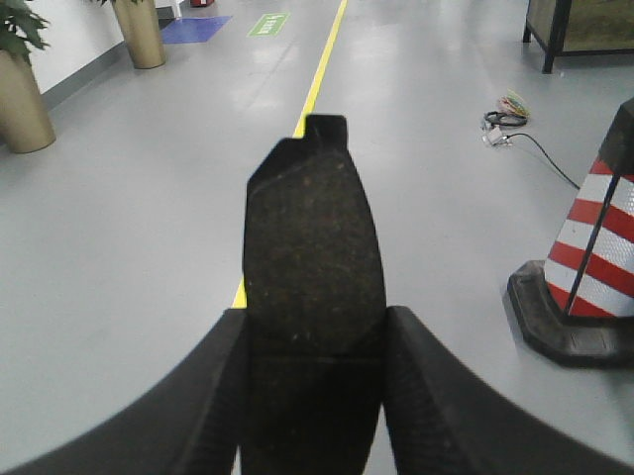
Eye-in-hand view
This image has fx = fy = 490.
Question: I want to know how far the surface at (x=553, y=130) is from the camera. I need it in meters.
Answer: About 2.4 metres

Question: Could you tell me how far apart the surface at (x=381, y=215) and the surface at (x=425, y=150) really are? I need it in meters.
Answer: About 0.6 metres

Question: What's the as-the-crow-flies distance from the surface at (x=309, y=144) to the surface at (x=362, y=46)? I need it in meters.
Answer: About 3.9 metres

